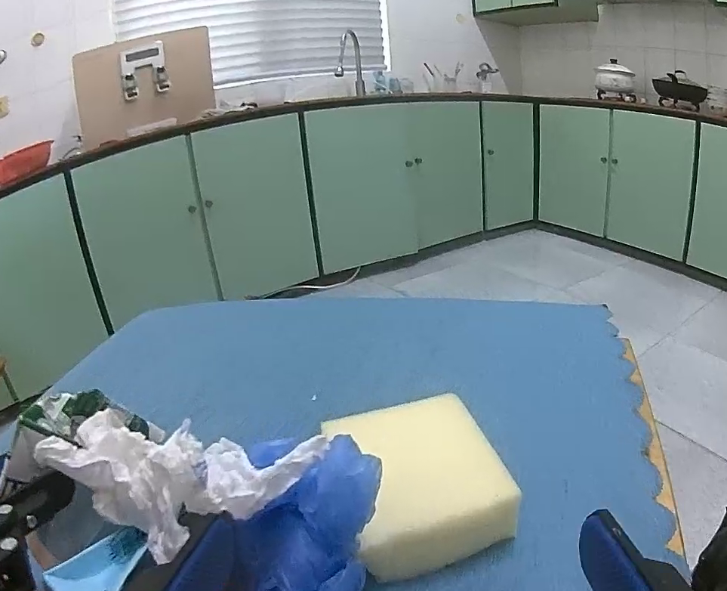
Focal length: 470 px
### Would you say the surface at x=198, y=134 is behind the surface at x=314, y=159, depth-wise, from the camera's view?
No.

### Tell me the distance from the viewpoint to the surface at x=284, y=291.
1.88 metres.

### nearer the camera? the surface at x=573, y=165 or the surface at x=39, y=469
The surface at x=39, y=469.

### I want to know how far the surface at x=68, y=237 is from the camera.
1.34 metres.

